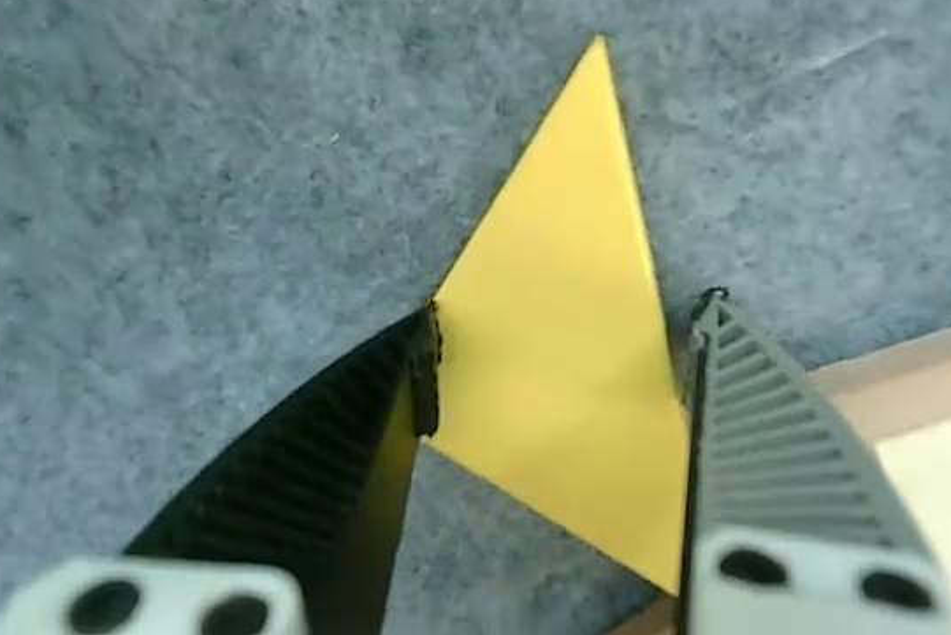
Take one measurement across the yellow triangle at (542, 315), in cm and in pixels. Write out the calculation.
True size ≈ 3.5 cm
Edge pixels: (440, 315), (661, 315)
Size in pixels = 661 - 440 = 221 px
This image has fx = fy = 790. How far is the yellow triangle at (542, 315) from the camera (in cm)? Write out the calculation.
Distance = focal length · true size / size in pixels = 790 · 3.5 / 221 = 12.5 cm
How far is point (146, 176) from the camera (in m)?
0.124
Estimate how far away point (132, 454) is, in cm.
14.1
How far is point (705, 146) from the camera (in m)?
0.117
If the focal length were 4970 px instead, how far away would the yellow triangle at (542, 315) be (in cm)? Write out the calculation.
Distance = focal length · true size / size in pixels = 4970 · 3.5 / 221 = 78.7 cm
